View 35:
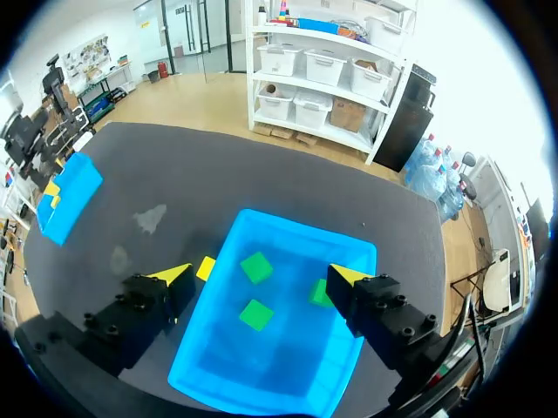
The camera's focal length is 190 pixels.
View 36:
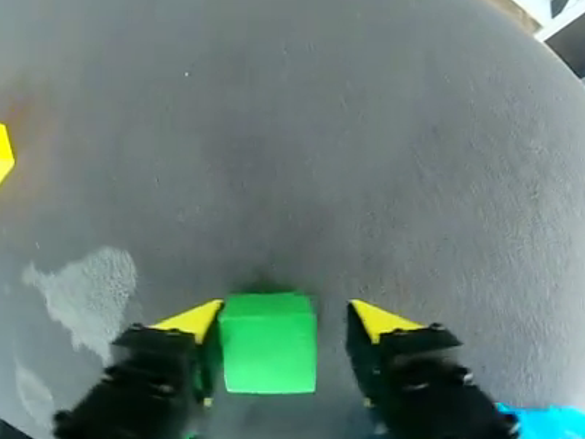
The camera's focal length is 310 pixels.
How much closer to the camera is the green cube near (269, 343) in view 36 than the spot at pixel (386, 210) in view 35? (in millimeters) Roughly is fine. 211 millimetres
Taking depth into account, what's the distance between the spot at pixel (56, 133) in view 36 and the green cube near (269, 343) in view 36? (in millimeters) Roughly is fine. about 137 millimetres
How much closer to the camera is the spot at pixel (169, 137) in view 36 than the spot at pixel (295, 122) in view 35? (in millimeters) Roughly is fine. 1293 millimetres
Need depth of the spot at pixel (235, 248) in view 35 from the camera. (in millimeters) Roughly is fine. about 211 millimetres
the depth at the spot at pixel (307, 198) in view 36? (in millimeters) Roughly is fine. about 117 millimetres
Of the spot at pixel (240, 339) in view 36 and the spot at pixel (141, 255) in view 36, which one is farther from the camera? the spot at pixel (141, 255) in view 36
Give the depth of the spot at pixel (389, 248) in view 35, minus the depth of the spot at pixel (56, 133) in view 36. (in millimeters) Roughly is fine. 143 millimetres
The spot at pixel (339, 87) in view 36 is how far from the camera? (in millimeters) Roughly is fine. about 116 millimetres
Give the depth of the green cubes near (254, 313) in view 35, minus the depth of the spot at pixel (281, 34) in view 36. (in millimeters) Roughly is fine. 62 millimetres
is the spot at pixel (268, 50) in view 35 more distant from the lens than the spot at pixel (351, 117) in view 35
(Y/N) N
